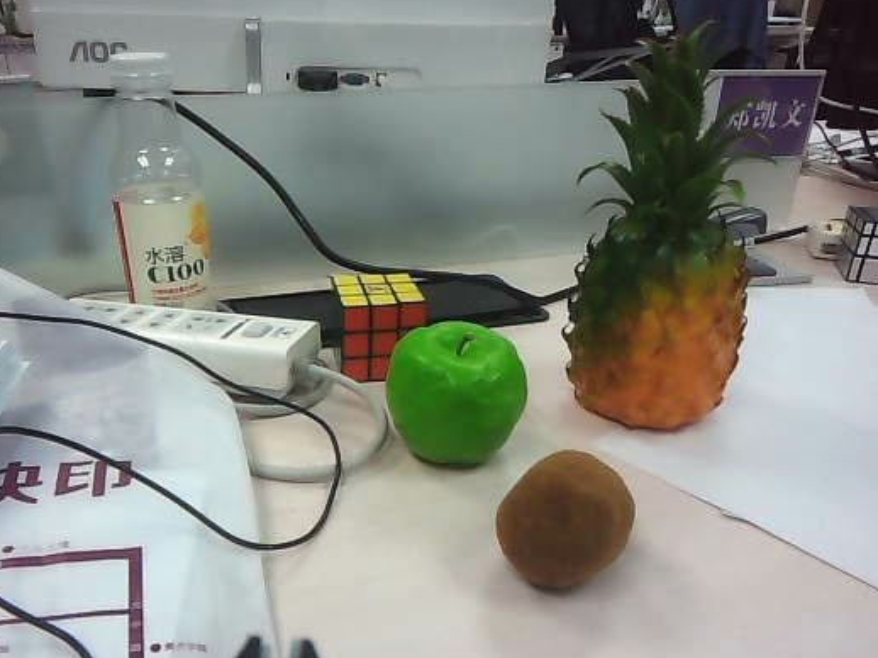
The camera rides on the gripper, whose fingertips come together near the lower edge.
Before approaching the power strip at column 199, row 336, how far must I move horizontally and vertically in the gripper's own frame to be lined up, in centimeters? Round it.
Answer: left: 9; down: 15
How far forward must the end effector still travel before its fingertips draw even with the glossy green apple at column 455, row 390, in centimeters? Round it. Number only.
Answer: 27
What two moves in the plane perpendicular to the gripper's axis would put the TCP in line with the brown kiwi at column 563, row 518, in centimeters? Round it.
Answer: right: 9; down: 14
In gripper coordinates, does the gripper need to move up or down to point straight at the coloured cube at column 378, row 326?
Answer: down
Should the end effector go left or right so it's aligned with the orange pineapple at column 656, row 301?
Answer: right
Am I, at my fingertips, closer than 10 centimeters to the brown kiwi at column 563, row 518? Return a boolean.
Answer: false
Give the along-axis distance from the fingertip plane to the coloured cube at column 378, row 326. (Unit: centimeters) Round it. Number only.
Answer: 38
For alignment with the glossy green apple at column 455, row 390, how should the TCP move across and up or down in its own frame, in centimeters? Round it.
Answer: right: 6; down: 14
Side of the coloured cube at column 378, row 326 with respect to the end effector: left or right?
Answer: right
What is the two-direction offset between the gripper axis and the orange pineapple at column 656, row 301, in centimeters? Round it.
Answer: right: 17; down: 11
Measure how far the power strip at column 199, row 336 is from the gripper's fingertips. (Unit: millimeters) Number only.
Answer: 405
